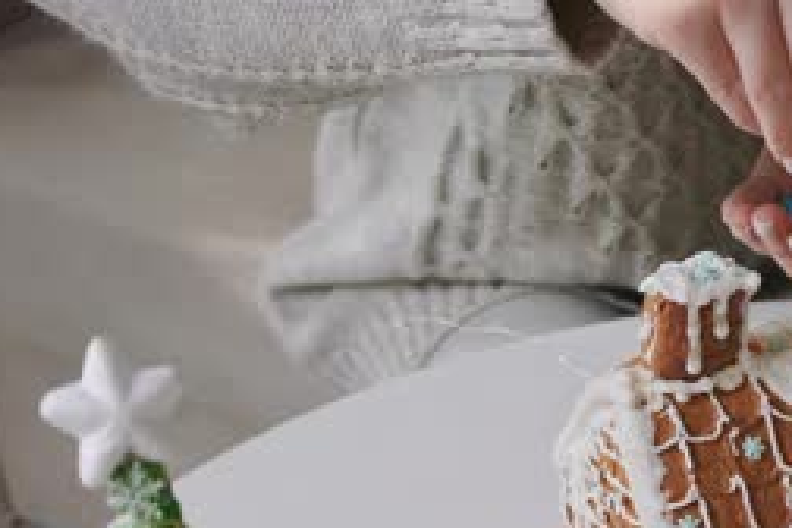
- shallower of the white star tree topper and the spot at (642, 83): the white star tree topper
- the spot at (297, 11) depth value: 124cm
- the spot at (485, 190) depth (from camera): 141cm
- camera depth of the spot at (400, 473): 127cm
